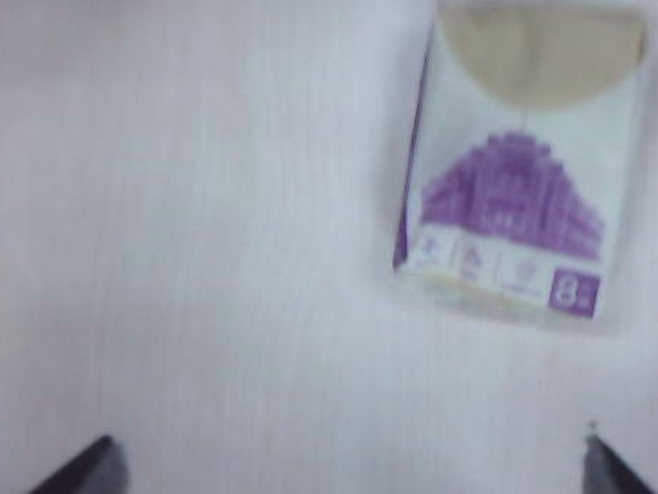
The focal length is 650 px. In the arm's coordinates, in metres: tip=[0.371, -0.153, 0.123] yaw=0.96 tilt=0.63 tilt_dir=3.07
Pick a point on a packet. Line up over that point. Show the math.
Packet: at (531, 95)
Spot straight below the gripper: (492, 344)
Error right in the image ≈ 0.014 m
Error up in the image ≈ 0.065 m
Image right, in the arm's axes = (cos(yaw), sin(yaw)) = (cos(0.96), sin(0.96)) = (0.574, 0.819)
Image up, in the arm's axes = (-sin(yaw), cos(yaw)) = (-0.819, 0.574)
Move = error right × image right + error up × image up = 0.014 × (0.574, 0.819) + 0.065 × (-0.819, 0.574) = (-0.045, 0.049) m
New position = tip + move = (0.371, -0.153) + (-0.045, 0.049) = (0.326, -0.104) m
Length of the move = √((-0.045)² + 0.049²) = 0.067 m
Lined up to begin with (within 0.02 m)? 0.067 ≥ 0.02, so no
